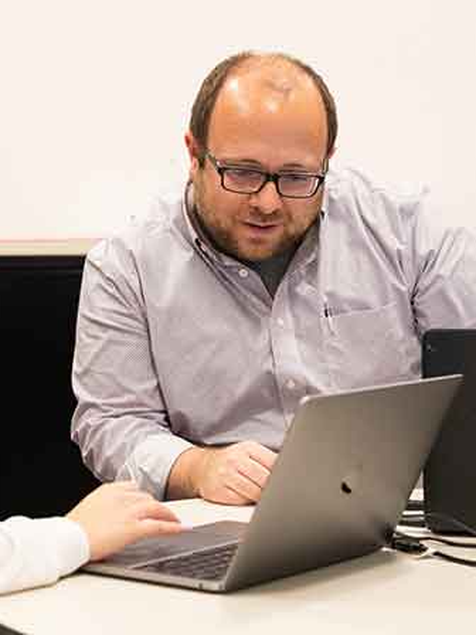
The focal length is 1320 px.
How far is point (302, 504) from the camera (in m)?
1.379
